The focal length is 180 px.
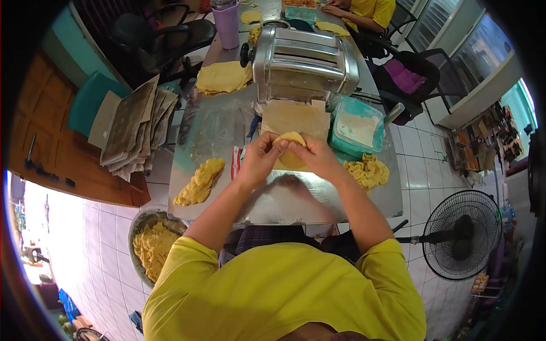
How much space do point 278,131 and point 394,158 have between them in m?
0.394

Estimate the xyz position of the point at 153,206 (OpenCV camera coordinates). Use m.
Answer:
(-0.510, 0.145, 0.590)

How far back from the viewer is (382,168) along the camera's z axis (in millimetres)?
455

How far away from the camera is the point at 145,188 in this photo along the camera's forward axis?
40.07 inches

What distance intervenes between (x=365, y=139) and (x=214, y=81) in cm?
50.7

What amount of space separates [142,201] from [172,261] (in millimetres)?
1126

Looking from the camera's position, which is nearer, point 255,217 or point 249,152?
point 249,152

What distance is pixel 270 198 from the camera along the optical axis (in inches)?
17.27

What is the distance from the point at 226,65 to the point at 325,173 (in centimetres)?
48.2

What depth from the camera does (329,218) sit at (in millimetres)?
427

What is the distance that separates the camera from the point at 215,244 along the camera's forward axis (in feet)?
1.040

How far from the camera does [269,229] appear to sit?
49.4 cm

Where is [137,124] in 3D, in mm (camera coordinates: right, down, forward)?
(-576, -201, 539)

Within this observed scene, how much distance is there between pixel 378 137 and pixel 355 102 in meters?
0.119

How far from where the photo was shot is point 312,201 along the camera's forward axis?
43.7cm

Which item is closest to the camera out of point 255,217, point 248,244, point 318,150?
point 318,150

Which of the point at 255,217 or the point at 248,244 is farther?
the point at 248,244

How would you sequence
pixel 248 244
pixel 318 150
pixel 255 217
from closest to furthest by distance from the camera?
pixel 318 150 < pixel 255 217 < pixel 248 244

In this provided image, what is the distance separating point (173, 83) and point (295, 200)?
89.5 cm

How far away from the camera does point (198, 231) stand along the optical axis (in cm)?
30.2

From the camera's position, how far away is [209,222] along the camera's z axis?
30.3cm

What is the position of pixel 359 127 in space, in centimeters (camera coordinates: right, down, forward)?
(25.9, -13.8, 48.4)
